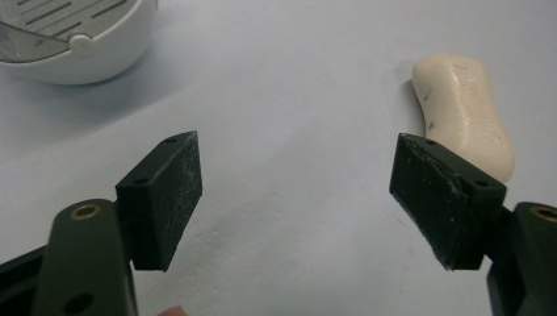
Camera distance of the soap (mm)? 168
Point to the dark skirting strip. Dark skirting strip not visible.
